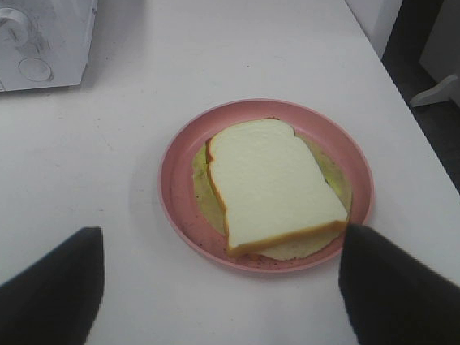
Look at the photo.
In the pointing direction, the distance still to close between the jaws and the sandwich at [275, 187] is 231mm.
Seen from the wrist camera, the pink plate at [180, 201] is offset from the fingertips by 36mm to the left.
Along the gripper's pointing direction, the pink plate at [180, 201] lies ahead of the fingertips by 262mm.
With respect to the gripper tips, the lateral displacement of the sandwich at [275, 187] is 54mm to the right.
